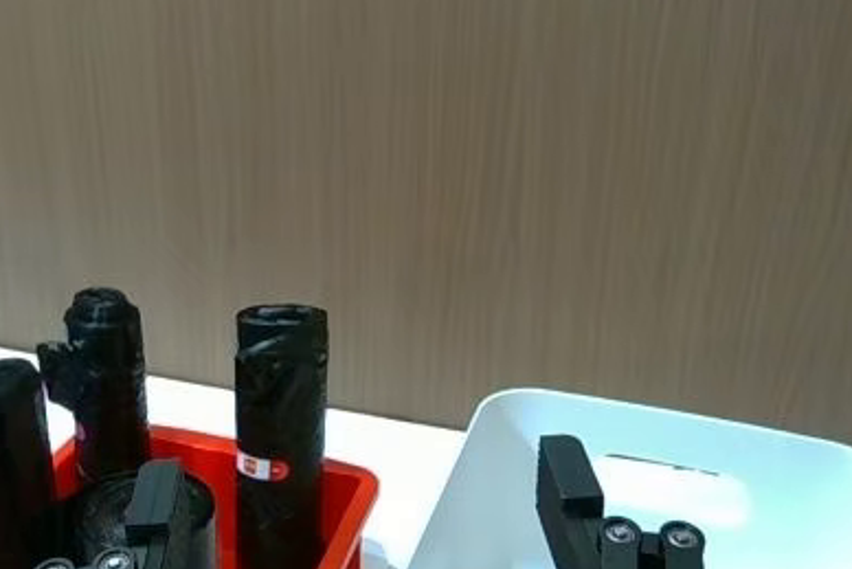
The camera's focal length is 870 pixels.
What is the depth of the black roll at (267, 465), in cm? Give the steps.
True size ~ 4.1 cm
Endpoints: (238, 465), (321, 465)
Size in the image = 321 - 238 = 83 px
Depth = focal length * true size / size in the image = 870 * 4.1 / 83 = 43.0 cm
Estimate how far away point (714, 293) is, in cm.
54.2
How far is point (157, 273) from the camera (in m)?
0.670
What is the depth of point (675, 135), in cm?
52.2
